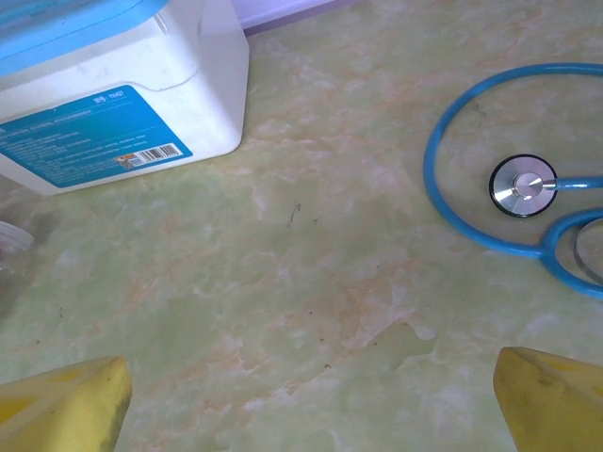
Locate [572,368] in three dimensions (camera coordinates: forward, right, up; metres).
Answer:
(0.076, 0.056, -0.030)

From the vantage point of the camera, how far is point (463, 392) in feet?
0.75

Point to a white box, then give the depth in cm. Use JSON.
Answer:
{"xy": [122, 104], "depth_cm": 31.8}

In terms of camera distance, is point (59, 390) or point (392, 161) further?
point (392, 161)

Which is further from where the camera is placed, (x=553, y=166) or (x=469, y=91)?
(x=469, y=91)

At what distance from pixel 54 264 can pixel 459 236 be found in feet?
1.34

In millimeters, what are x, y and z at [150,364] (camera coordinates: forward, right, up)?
(303, -128, -115)

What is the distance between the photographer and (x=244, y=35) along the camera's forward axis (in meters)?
0.46

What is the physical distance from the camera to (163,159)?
38.8 cm

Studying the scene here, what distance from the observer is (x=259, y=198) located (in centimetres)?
35.3

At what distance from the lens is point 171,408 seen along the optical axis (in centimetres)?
27.9

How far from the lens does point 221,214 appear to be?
1.174 ft

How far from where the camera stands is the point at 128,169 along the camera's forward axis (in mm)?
400

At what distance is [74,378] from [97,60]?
275 mm

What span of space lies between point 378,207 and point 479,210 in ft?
0.26

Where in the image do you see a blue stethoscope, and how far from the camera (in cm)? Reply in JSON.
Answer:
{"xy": [520, 184], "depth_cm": 25.9}

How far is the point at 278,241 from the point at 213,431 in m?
0.15

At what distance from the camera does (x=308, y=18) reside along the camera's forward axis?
1.563 ft

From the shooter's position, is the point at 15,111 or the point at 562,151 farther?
the point at 15,111
